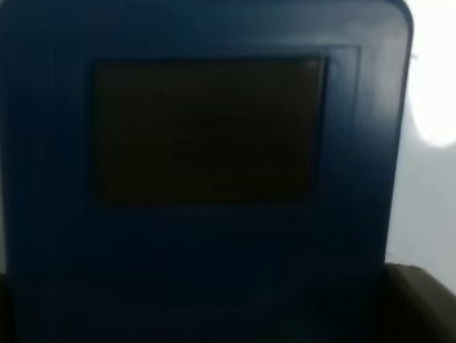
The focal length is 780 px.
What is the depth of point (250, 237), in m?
0.107
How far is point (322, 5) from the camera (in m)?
0.099
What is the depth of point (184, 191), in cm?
10.4
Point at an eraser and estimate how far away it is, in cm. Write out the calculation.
Location: (197, 227)
Opposite edges: (4, 211), (389, 211)
Apparent size = 389 - 4 = 385 px
Actual size ≈ 5.2 cm
Depth = focal length · actual size / apparent size = 780 · 5.2 / 385 = 10.5 cm
